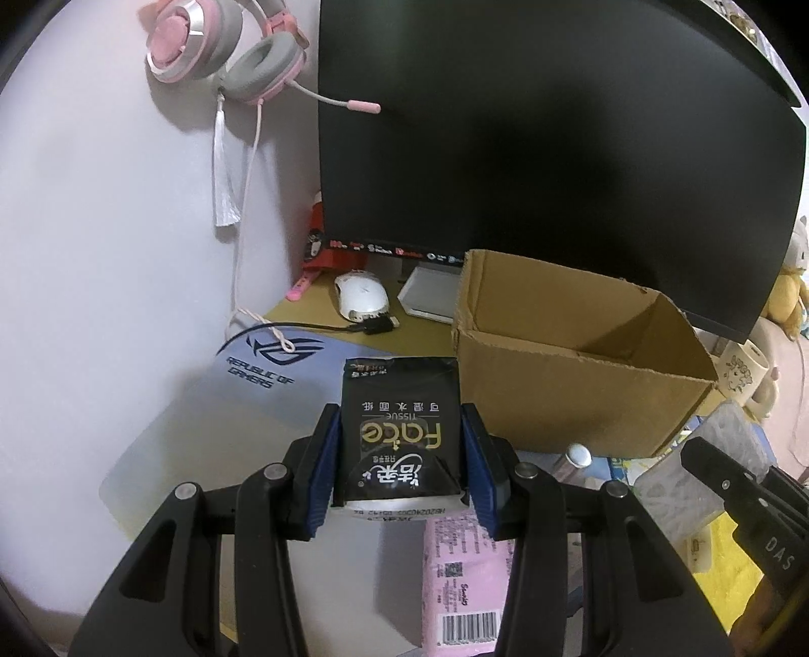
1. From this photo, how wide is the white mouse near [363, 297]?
6.0 cm.
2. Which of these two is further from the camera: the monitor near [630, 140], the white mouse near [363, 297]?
The white mouse.
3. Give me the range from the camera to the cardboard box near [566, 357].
16.9 cm.
